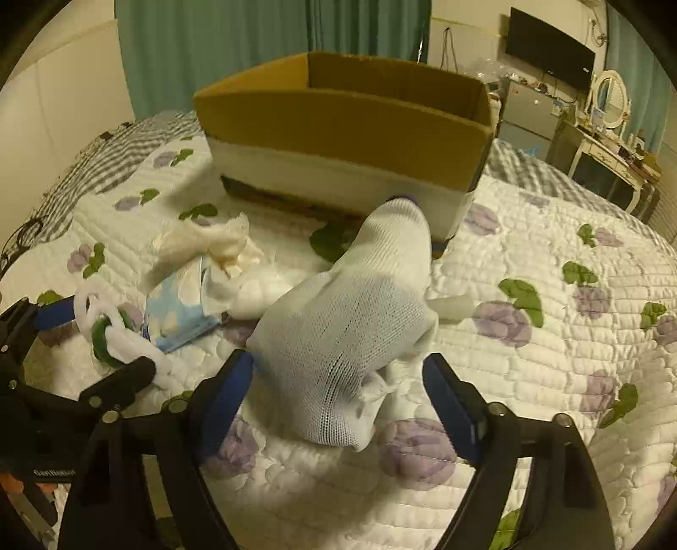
Jaw opening for the white cloth at (325, 344) (inches)? Roughly is fine.
2in
What's the camera depth reading for the cardboard box (inches)? Roughly is fine.
5in
What depth does the camera see the white cloth at (325, 344) at (inches)? Roughly is fine.
3in
